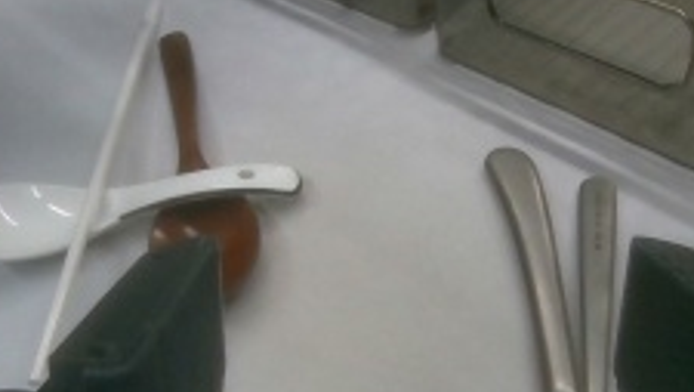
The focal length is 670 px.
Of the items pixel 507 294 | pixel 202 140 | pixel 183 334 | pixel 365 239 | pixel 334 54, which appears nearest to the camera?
pixel 183 334

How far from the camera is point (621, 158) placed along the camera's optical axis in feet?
0.85

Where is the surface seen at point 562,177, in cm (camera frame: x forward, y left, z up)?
(25.7, -8.3, 0.7)

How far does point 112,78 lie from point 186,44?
0.04 m

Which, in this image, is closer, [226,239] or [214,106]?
[226,239]

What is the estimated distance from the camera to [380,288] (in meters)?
0.23

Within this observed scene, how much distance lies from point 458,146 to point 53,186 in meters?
0.16

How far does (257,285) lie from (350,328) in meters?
0.04

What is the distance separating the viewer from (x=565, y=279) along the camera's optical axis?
0.740ft

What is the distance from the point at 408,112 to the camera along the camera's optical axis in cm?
29.3

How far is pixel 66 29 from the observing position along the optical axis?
37.5cm

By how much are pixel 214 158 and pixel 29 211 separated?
76 mm

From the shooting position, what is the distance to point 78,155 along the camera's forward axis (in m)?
0.30

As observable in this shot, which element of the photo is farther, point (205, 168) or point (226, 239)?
point (205, 168)

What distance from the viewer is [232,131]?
30.1 cm

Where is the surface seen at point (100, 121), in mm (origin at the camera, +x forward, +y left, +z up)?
(318, 115, 34)

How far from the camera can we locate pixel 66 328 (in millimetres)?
238

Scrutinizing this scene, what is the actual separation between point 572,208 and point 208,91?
0.18 meters

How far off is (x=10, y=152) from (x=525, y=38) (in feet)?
0.76

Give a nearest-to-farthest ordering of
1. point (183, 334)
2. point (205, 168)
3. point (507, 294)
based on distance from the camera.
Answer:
point (183, 334), point (507, 294), point (205, 168)

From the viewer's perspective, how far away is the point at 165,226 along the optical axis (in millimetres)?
248

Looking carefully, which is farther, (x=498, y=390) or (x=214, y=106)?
(x=214, y=106)

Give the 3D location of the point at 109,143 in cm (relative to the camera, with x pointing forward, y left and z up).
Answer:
(30.2, 10.6, 2.3)
